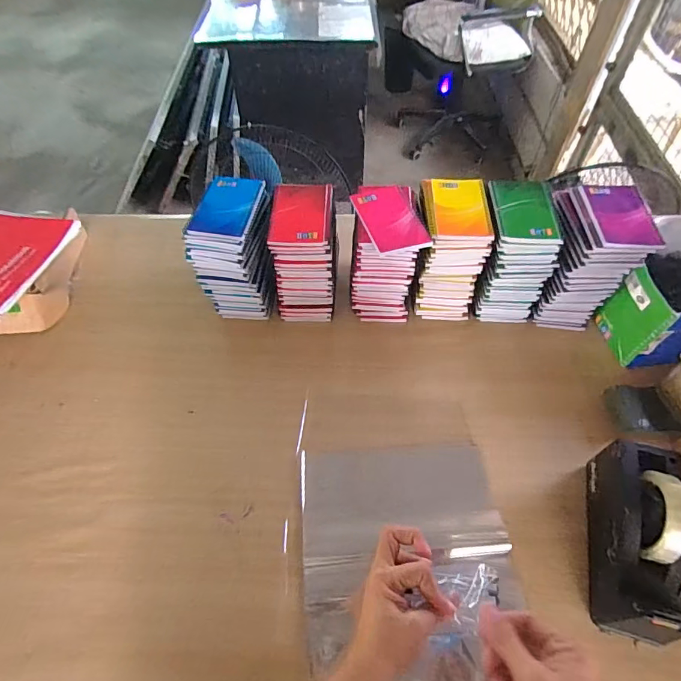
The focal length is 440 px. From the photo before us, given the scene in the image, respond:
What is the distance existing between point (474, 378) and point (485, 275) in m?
0.166

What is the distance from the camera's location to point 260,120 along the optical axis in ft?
7.271

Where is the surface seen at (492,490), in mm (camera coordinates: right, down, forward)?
(205, 203, 590)

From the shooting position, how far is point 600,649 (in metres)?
0.494

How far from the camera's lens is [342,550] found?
1.894ft

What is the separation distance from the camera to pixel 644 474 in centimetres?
51.8

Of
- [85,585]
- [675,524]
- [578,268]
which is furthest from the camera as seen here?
[578,268]

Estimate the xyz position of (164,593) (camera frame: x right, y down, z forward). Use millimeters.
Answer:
(-206, 296, 510)

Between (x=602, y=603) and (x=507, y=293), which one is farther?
(x=507, y=293)

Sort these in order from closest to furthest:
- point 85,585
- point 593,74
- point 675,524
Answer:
point 675,524
point 85,585
point 593,74

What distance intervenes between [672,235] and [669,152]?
3.185ft

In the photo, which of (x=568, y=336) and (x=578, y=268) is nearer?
(x=578, y=268)

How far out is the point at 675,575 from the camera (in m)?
0.480

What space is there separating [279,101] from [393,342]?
1.866 m

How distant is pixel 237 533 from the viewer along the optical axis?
566mm

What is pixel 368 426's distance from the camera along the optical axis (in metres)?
0.669

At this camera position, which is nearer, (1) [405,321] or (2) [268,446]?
(2) [268,446]

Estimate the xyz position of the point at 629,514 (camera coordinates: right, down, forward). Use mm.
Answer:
(334, 201, 503)

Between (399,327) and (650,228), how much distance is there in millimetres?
401

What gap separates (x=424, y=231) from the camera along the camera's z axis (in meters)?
0.634

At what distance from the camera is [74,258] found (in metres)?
0.834

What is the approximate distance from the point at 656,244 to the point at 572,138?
177.7 centimetres

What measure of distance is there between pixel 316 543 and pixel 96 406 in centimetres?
42.0
